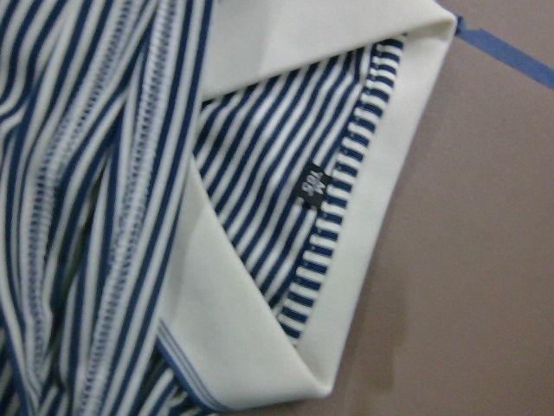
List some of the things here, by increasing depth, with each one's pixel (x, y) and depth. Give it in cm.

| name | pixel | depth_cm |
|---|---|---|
| striped polo shirt | [170, 247] | 14.5 |
| blue tape strip | [487, 42] | 18.8 |

